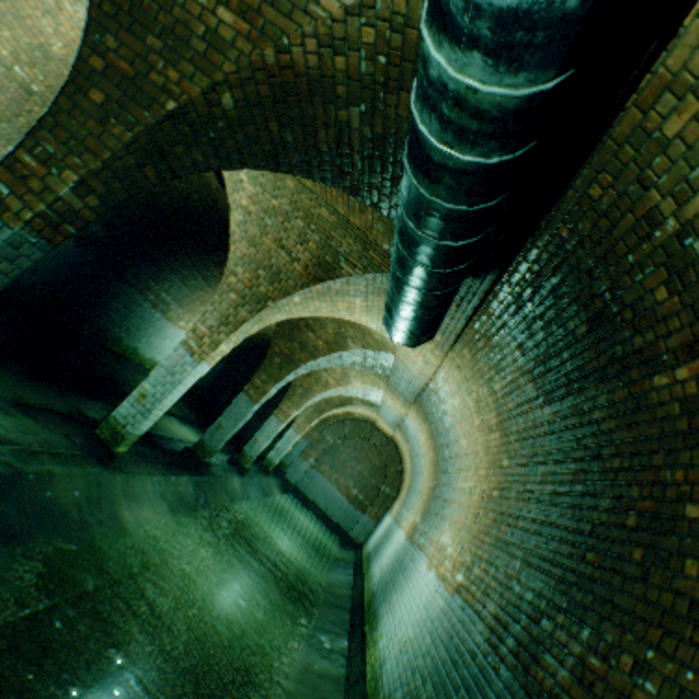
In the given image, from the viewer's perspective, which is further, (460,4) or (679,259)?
(679,259)

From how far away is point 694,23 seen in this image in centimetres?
220

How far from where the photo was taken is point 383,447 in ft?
92.8

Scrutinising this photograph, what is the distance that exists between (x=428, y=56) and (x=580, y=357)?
3.33 metres

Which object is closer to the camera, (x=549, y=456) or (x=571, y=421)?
(x=571, y=421)

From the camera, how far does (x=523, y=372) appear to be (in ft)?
21.2

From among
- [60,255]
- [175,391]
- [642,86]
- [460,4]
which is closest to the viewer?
[460,4]

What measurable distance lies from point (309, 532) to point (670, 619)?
21.5m

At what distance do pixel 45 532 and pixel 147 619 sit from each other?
5.18ft

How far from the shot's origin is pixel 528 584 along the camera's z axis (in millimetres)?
5357

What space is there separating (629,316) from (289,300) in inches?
232

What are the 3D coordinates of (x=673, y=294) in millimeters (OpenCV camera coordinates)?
(1865, -319, 3259)

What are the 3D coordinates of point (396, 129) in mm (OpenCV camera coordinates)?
(376, -1731, 4429)

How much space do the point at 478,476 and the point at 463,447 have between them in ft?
5.03

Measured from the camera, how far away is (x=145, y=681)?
624 centimetres

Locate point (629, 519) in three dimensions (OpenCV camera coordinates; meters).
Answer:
(1.83, 1.08, 3.95)

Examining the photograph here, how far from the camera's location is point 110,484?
866cm

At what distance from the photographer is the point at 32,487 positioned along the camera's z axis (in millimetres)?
6660

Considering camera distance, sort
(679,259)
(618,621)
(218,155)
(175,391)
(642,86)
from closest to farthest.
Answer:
(642,86)
(679,259)
(618,621)
(218,155)
(175,391)

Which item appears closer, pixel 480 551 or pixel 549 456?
pixel 549 456

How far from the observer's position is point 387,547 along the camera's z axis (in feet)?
57.5

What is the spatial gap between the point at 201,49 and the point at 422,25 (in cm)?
237

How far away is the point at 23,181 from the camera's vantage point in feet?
13.8
